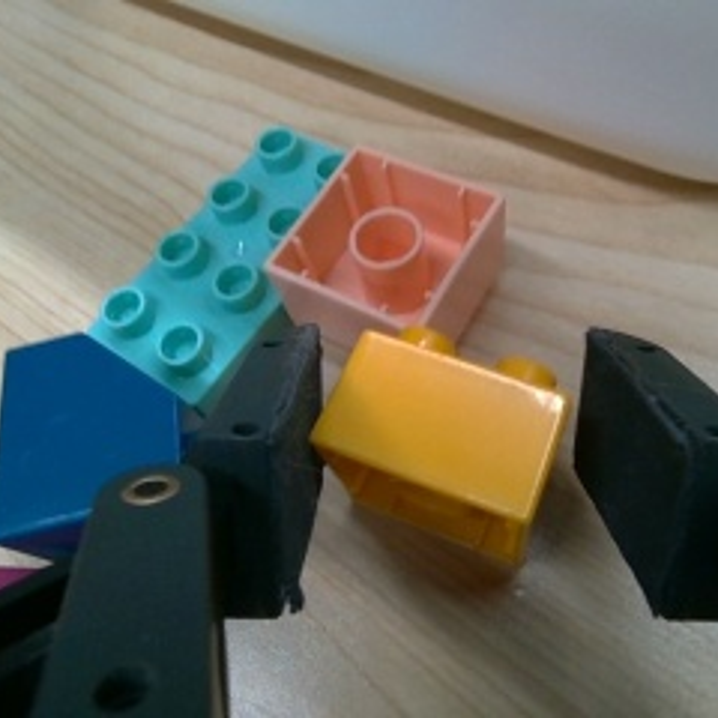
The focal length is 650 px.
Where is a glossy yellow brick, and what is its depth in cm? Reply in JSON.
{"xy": [444, 444], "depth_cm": 7.9}
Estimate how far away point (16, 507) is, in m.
0.091
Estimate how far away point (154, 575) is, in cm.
5.6
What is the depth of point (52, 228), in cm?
15.9
